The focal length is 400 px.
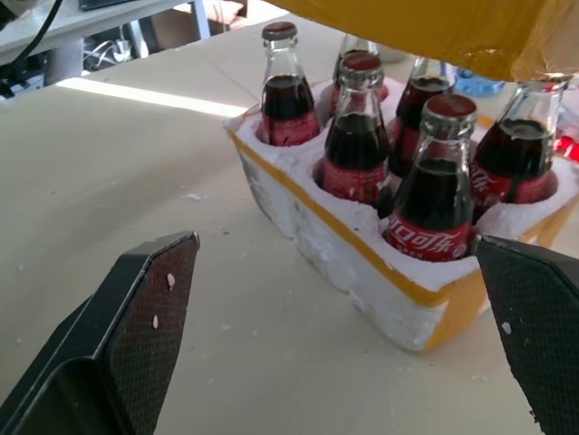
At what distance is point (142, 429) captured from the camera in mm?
66

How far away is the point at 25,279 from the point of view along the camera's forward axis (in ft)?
1.299

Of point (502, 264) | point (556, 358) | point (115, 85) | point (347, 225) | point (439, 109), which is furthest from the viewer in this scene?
point (115, 85)

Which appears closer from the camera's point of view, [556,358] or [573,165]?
[556,358]

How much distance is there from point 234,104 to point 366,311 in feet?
1.365

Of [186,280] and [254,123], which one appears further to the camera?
[254,123]

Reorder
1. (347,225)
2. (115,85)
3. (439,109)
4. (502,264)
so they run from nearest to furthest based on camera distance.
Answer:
1. (502,264)
2. (439,109)
3. (347,225)
4. (115,85)

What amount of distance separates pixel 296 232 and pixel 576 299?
0.294 m

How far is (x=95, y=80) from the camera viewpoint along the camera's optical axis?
2.393 ft

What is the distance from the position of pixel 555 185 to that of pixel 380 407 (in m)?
0.198

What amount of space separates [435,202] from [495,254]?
0.465 feet

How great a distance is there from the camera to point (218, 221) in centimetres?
43.1

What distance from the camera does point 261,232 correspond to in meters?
0.413

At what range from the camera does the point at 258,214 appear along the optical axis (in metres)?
0.433

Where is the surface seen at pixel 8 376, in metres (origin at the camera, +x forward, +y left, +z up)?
(0.321, 0.238, -0.135)

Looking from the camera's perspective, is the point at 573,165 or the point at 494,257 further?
the point at 573,165

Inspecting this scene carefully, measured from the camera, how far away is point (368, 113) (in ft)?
0.883

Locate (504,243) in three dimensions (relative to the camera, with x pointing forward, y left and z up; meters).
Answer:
(0.093, -0.050, -0.006)

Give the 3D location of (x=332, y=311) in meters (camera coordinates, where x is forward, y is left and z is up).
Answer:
(0.338, -0.036, -0.080)

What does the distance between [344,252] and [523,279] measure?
0.203 m

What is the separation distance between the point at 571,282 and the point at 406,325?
0.682ft

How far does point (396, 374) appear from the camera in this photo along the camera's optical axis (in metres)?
0.296

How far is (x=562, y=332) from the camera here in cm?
7.0
